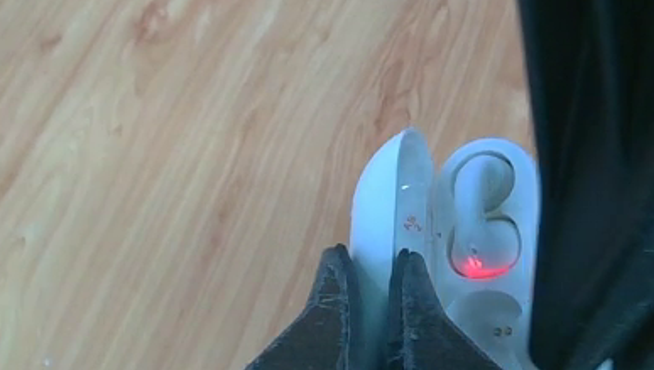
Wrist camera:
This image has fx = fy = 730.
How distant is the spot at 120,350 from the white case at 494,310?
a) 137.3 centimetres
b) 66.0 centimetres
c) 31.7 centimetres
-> c
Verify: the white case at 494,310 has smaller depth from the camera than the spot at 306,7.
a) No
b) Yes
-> b
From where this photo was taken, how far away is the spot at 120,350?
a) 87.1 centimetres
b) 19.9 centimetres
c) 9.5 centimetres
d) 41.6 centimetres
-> d
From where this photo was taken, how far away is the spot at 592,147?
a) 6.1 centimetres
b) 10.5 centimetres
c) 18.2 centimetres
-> b
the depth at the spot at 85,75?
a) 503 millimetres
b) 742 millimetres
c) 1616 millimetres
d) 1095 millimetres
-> a
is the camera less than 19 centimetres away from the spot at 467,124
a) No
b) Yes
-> a
